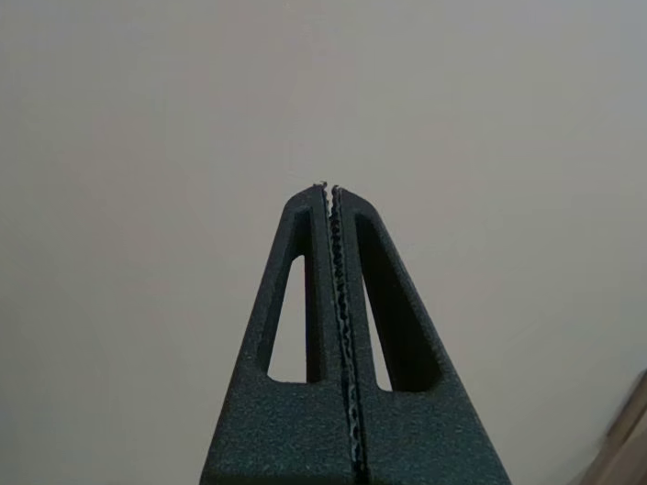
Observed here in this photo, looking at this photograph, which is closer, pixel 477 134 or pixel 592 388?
pixel 477 134

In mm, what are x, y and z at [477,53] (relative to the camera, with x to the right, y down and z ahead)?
(116, -144, 459)

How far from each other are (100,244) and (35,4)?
233mm

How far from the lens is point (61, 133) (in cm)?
50.5

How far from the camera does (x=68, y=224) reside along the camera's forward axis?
1.844 feet

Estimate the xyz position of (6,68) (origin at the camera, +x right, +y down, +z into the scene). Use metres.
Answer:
(-0.268, -0.147, 0.471)

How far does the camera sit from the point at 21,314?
2.085 feet

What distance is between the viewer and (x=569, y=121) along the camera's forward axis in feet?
1.61

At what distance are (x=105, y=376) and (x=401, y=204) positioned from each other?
0.41 meters

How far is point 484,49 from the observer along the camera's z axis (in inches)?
18.04

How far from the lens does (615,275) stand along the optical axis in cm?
59.3

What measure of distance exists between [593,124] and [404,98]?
15.4cm

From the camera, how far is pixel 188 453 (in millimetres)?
774

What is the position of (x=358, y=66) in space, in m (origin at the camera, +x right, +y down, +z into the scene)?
(0.026, -0.139, 0.467)

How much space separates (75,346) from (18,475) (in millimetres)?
322

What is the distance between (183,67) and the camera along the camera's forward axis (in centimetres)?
46.8

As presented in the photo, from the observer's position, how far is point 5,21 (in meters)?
0.45

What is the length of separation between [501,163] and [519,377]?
0.29 metres

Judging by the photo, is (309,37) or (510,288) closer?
(309,37)

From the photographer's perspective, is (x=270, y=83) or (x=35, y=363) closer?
(x=270, y=83)

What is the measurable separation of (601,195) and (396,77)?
0.21 m
